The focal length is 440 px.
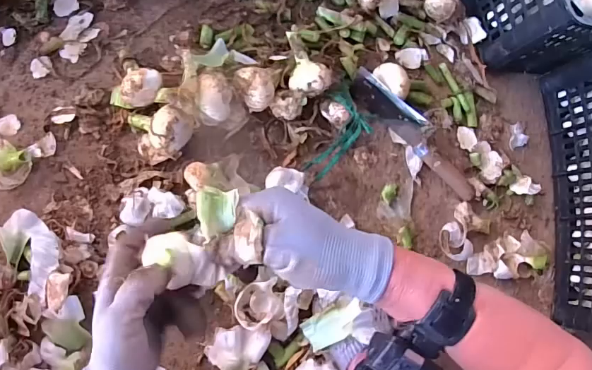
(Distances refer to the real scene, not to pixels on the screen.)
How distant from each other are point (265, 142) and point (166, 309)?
27.5 cm

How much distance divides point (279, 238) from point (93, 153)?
332 millimetres

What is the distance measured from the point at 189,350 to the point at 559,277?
1.917ft

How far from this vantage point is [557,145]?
0.627m

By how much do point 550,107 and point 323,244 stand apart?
569 mm

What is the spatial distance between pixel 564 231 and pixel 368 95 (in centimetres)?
38.5

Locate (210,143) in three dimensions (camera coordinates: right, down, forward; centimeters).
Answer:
(-10.4, -5.3, 53.2)

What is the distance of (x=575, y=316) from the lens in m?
0.549

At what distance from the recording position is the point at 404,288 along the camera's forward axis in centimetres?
30.3

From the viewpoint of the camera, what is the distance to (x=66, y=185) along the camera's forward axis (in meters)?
0.494

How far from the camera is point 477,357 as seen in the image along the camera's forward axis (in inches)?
11.71

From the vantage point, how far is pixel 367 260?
299 mm

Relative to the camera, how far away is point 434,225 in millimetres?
596

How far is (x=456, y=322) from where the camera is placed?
29.7cm

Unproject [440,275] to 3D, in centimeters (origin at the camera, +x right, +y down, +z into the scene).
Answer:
(10.9, 6.2, 30.7)

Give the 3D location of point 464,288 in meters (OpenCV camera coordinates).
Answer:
(0.131, 0.071, 0.307)

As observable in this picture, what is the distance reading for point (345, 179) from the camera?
22.61 inches
